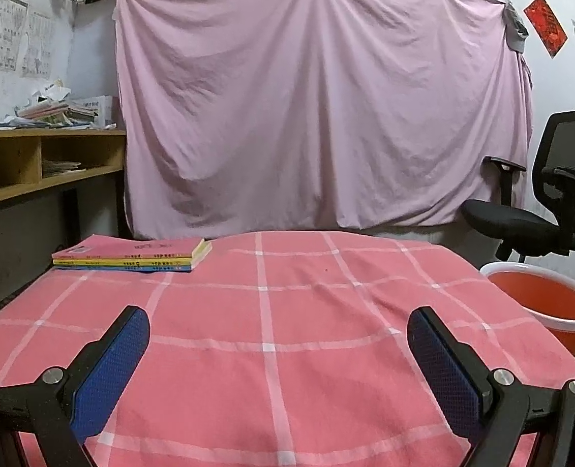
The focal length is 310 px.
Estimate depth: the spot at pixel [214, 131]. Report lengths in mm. 1085
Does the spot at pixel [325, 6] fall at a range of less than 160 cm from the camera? Yes
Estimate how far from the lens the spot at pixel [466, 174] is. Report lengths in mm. 1186
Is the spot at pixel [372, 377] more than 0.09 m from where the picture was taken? Yes
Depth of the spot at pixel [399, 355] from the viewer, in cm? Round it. 21
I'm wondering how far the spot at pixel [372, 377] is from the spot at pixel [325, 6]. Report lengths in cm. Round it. 127
